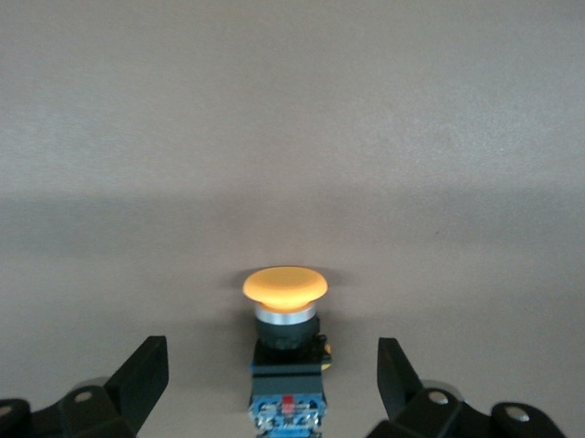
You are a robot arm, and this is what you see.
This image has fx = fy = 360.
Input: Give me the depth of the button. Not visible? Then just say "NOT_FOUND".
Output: 0.161 m
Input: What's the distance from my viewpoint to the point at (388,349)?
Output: 0.136 m
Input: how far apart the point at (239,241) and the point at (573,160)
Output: 0.173 m
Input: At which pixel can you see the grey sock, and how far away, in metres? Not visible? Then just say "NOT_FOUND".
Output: NOT_FOUND
